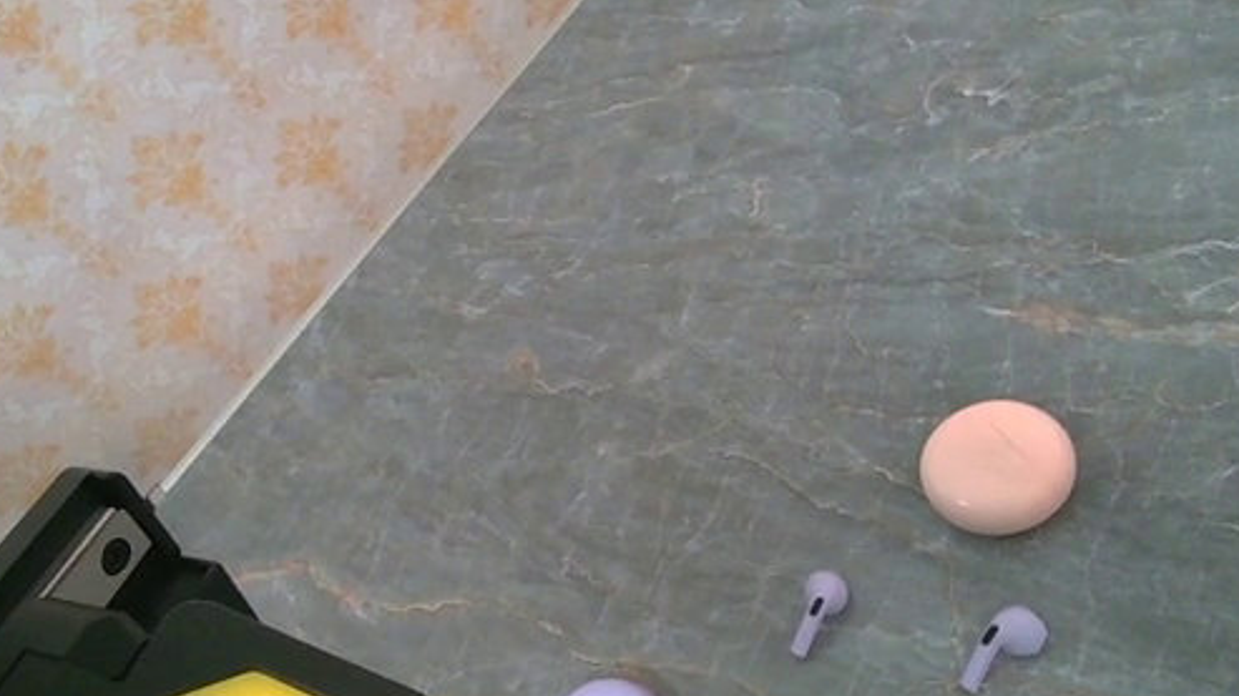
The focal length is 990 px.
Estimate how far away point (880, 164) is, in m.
0.448
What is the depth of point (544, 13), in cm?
72.2
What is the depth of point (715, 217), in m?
0.485
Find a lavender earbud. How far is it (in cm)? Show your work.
Pixel: (1019, 631)
Opposite edges: (965, 666), (1039, 618)
Apparent size = √((1039 - 965)² + (666 - 618)²) = 88 px
True size ≈ 2.8 cm
Depth = focal length × true size / apparent size = 990 × 2.8 / 88 = 31.5 cm
